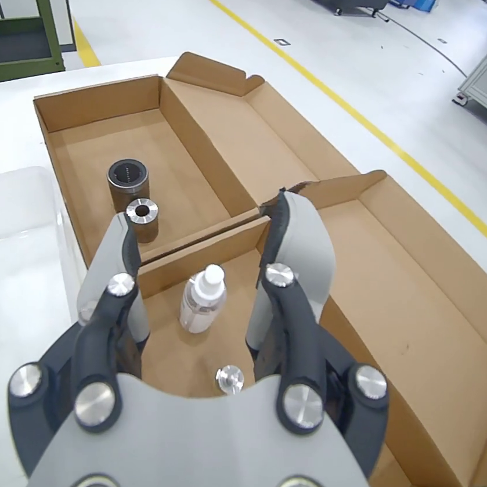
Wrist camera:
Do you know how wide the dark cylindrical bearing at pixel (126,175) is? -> Best guess: 1.8 inches.
